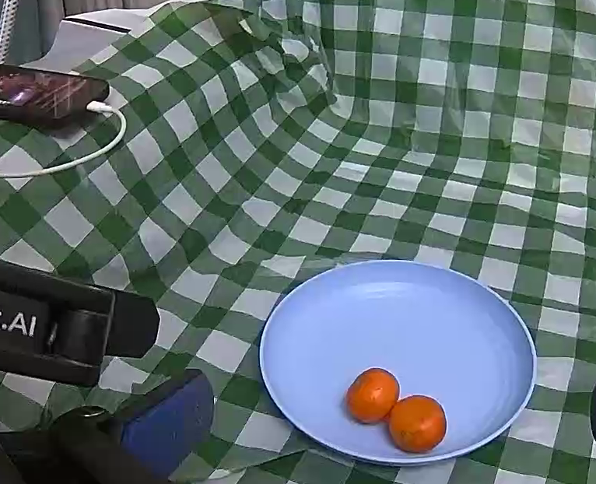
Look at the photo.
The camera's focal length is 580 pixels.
The straight-line distance between the surface at x=555, y=408 and the surface at x=159, y=43 is 50.7 cm.
The camera depth at the surface at x=593, y=245 is 52.3 cm.
As far as I can tell, the surface at x=552, y=9 is 60.5 cm from the camera.
Weighing the surface at x=389, y=178 against the surface at x=175, y=310 for camera distance, the nearer is the surface at x=175, y=310.
